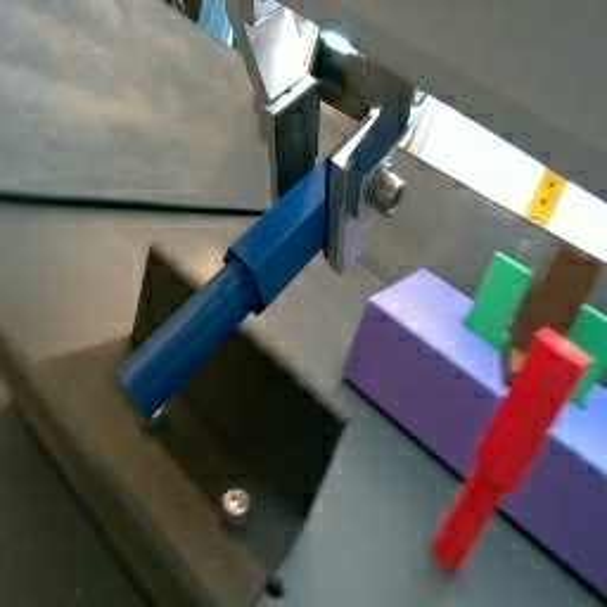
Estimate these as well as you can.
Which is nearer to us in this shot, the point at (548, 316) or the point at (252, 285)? the point at (252, 285)
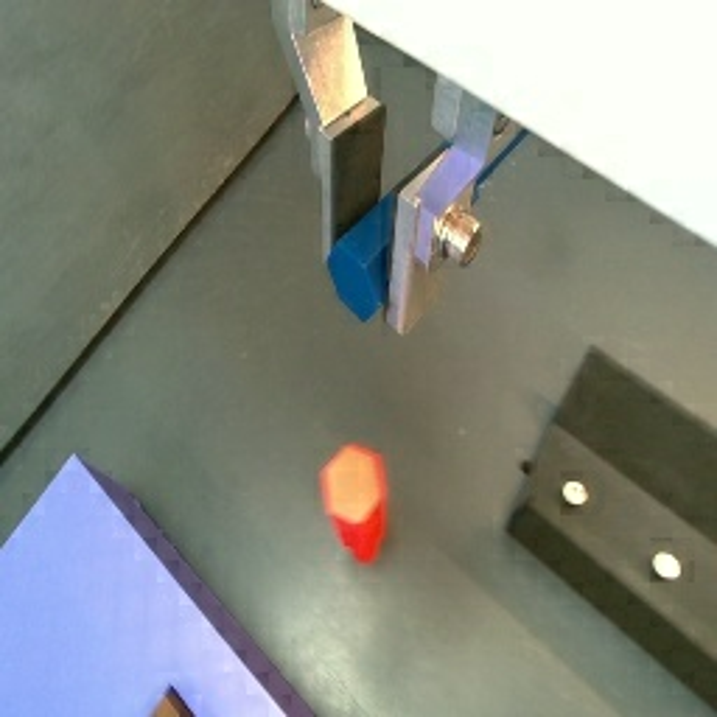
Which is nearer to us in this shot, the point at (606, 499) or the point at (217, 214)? the point at (606, 499)
